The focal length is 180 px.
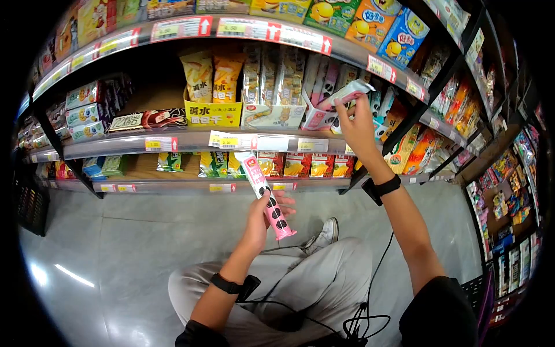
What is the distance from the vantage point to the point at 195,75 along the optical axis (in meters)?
0.309

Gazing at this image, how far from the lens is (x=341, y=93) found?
0.331 m

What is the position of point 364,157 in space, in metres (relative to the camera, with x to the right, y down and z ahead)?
(0.171, -0.036, 0.331)

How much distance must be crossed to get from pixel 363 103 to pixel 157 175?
2.217 ft

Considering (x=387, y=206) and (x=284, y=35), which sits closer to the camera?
(x=284, y=35)

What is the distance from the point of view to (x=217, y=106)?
34.8 centimetres

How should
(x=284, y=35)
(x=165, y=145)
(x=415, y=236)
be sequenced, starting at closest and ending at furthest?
(x=284, y=35), (x=415, y=236), (x=165, y=145)

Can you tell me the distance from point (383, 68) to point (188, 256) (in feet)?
2.565

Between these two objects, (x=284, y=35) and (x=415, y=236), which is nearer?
(x=284, y=35)

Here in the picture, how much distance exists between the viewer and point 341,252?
18.09 inches

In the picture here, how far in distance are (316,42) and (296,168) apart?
1.558ft

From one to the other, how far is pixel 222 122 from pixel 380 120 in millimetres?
488

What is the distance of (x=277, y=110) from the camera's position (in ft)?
1.289

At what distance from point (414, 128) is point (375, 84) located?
466mm

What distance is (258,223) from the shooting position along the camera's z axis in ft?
1.066

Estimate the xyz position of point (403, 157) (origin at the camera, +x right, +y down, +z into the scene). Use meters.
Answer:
(0.674, -0.099, 0.803)

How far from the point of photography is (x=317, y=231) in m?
0.719

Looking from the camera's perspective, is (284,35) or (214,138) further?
(214,138)

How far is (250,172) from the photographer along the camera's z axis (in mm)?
362

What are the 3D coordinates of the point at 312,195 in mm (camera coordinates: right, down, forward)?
(151, 90, 817)

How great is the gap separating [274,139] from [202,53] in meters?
0.283

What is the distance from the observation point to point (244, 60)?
1.135 ft

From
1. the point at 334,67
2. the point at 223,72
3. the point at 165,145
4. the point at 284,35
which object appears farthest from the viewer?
the point at 334,67
